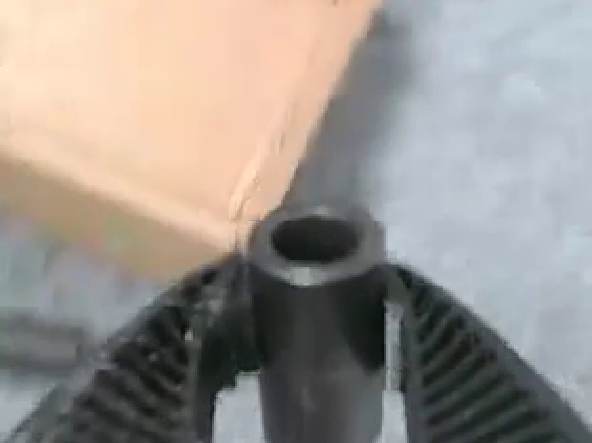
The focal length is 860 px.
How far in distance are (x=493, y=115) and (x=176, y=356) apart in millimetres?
309

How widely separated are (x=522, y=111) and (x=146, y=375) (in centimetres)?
32.4

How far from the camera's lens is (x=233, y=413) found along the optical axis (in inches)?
12.71

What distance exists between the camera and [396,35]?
0.40 metres

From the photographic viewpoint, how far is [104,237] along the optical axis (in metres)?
0.31

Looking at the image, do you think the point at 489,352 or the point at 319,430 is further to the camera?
the point at 319,430

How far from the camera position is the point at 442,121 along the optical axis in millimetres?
387

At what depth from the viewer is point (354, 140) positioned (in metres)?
0.37

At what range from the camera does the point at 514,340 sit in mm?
359

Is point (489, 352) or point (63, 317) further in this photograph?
point (63, 317)

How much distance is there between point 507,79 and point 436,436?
330 mm

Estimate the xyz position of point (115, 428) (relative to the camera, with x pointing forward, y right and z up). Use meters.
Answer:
(0.099, -0.019, -0.022)

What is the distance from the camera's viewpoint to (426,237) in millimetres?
366

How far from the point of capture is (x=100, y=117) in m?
0.35

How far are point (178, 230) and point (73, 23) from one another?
0.413ft

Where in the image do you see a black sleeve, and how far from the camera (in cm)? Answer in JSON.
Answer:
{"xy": [321, 361], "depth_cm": 12.5}

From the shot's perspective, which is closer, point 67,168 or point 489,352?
point 489,352

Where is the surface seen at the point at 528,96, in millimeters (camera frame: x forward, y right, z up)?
(402, 110, 59)
